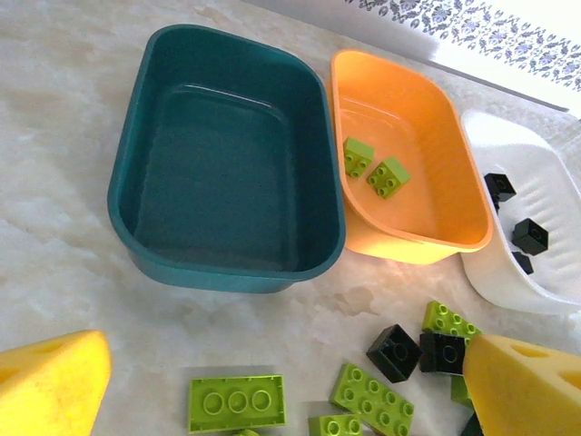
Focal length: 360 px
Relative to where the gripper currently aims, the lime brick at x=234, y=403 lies 0.03 m to the left and 0.14 m down.
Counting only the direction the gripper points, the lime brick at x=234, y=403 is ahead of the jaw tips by 0.09 m.
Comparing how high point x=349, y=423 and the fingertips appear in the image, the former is lower.
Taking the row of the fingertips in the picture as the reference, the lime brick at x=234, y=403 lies below it.
